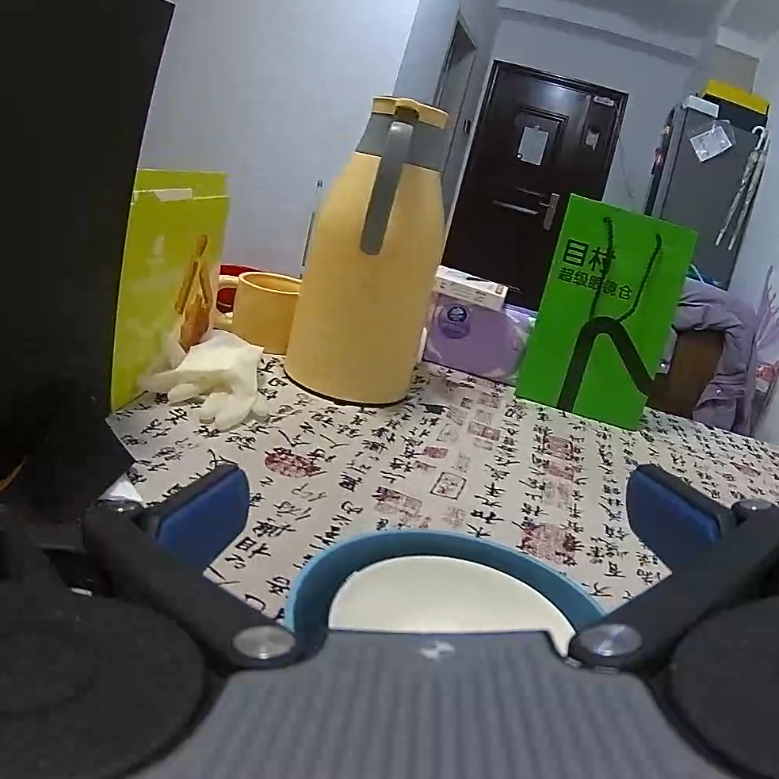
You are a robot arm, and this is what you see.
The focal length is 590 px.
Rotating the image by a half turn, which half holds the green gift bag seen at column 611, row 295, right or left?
left
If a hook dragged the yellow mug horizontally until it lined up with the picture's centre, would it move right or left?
right
